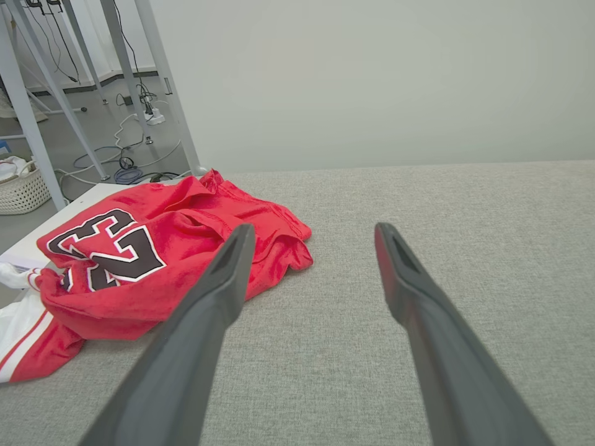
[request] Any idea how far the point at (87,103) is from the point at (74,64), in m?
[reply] approximately 0.280 metres
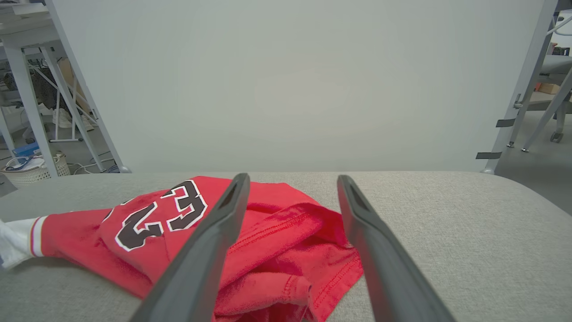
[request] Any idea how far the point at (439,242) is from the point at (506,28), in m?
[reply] approximately 0.515 metres
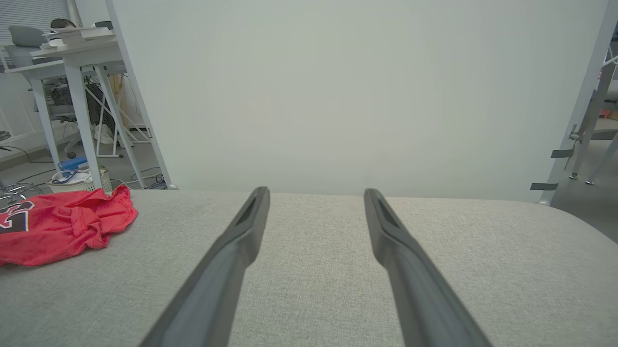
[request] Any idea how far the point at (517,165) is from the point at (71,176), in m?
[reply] approximately 2.061 metres
